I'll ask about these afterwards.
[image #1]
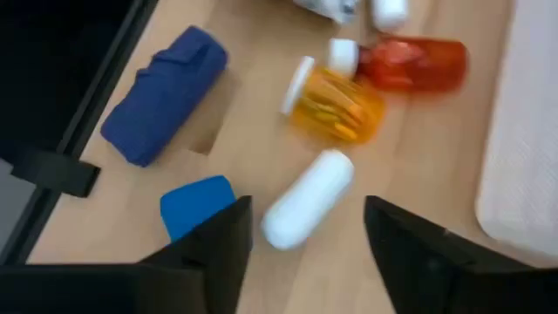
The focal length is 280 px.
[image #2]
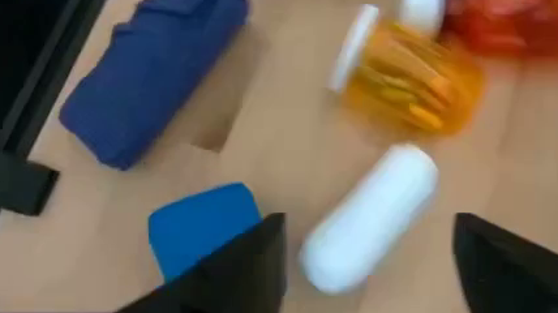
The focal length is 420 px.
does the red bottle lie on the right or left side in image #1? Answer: Right
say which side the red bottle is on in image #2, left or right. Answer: Right
